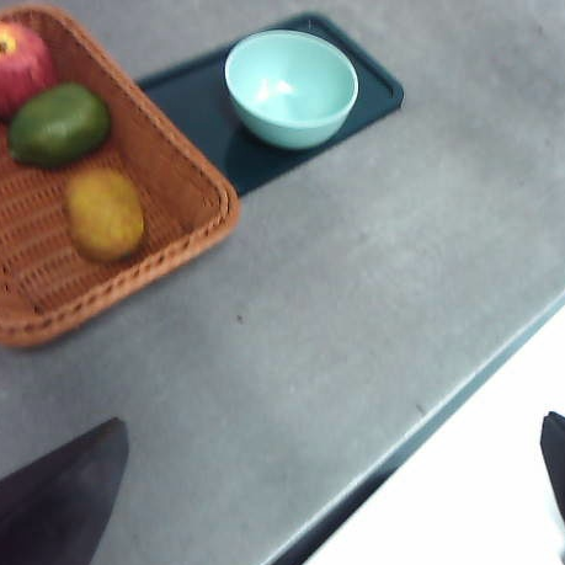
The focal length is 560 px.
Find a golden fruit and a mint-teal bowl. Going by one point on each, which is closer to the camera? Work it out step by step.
Golden fruit: pixel (104, 214), depth ~ 40.8 cm
Mint-teal bowl: pixel (292, 90), depth ~ 56.7 cm
Comparison: 40.8 < 56.7
Closer: golden fruit
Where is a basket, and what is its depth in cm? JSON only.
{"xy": [8, 246], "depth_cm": 43.3}
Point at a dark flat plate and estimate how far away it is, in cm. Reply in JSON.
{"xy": [369, 85], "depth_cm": 60.4}
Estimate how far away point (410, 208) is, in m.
0.533
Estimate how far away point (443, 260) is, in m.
0.508
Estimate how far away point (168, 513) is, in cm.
36.9
